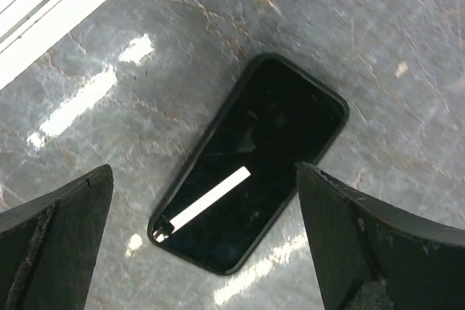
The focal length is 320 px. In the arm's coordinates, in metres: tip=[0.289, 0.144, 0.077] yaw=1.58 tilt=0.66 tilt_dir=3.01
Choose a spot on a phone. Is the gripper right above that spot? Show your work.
Phone: at (280, 119)
Spot straight below the gripper: (195, 139)
Offset right in the picture ~ 0.053 m
Offset up in the picture ~ 0.014 m
Picture right, in the arm's axes = (cos(yaw), sin(yaw)) = (cos(1.58), sin(1.58)) = (-0.009, 1.000)
Picture up, in the arm's axes = (-sin(yaw), cos(yaw)) = (-1.000, -0.009)
Move = offset right * picture right + offset up * picture up = 0.053 * (-0.009, 1.000) + 0.014 * (-1.000, -0.009) = (-0.014, 0.053) m
New position = tip + move = (0.289, 0.144) + (-0.014, 0.053) = (0.275, 0.197) m
Distance to move = sqrt((-0.014)**2 + 0.053**2) = 0.055 m
Lined up (within 0.02 m)? 0.055 >= 0.02, so no
